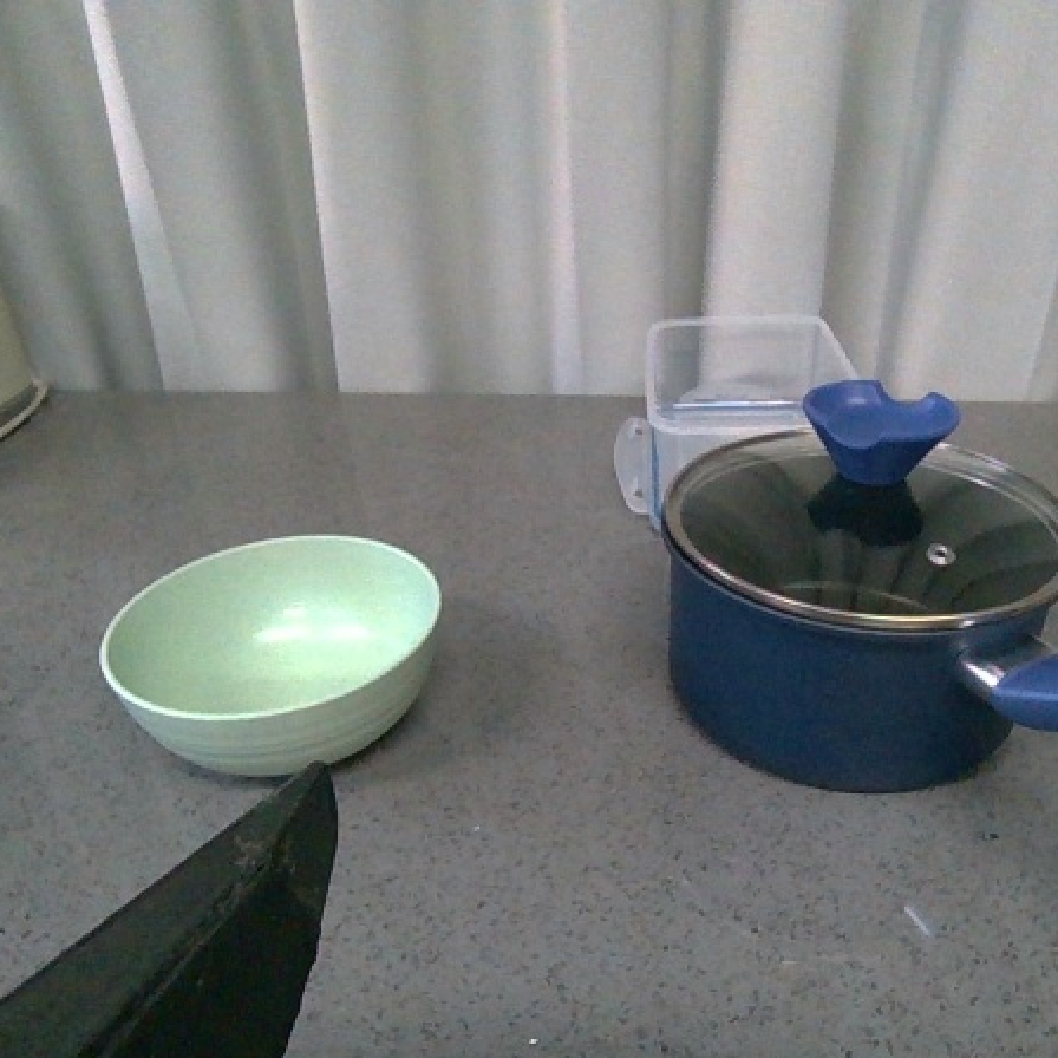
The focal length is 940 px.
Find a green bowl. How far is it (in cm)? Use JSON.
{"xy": [272, 655], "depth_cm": 43.4}
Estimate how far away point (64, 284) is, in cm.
73.9
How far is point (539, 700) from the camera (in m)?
0.426
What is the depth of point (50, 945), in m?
0.312
